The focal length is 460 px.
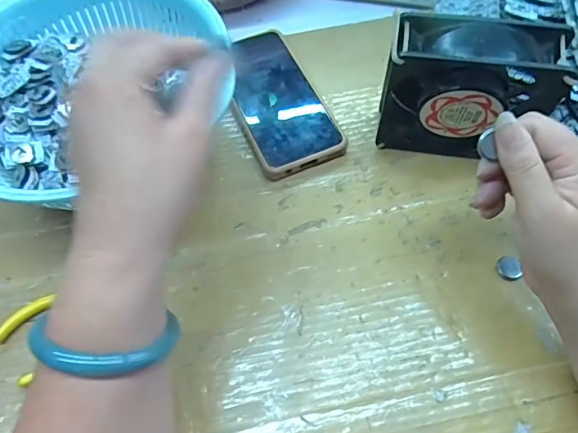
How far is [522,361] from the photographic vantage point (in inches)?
12.88

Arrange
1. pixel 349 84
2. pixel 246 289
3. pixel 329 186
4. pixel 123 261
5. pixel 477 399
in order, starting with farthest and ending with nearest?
1. pixel 349 84
2. pixel 329 186
3. pixel 246 289
4. pixel 477 399
5. pixel 123 261

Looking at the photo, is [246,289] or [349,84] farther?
[349,84]

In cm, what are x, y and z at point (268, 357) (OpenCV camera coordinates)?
(-1.5, 10.1, 33.3)

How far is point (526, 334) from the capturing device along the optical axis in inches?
13.21

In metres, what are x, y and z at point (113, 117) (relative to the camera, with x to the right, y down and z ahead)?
(-0.083, -0.047, 0.219)

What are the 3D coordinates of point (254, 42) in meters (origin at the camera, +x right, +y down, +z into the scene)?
(-0.035, -0.176, 0.468)

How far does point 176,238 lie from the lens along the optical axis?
0.377m

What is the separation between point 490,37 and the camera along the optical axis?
31.1 cm

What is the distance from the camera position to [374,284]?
0.354 m

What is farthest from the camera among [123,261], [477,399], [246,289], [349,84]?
[349,84]

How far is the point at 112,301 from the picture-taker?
0.712 feet

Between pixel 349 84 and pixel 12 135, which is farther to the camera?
pixel 349 84

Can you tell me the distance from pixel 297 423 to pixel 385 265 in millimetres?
132

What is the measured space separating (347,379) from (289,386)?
0.134ft

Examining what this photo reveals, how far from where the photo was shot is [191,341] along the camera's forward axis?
0.340 meters

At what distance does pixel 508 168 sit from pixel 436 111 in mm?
104

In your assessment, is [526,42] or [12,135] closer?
[526,42]

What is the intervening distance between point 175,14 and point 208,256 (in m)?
0.218

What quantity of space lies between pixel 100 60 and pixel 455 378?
296 millimetres

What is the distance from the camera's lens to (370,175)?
0.403 metres

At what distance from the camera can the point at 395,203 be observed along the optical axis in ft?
1.279

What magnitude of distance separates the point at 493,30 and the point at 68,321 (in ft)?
1.032
